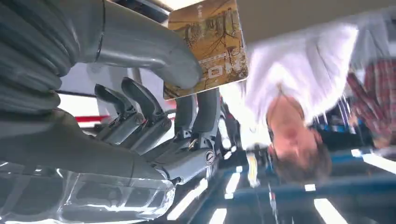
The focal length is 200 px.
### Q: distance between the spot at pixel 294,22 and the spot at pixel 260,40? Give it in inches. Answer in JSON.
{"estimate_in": 1.7}

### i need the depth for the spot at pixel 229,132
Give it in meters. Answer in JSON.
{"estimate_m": 2.139}

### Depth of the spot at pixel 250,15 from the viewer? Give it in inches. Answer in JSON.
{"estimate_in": 10.2}

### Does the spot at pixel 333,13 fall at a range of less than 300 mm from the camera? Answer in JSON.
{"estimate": true}

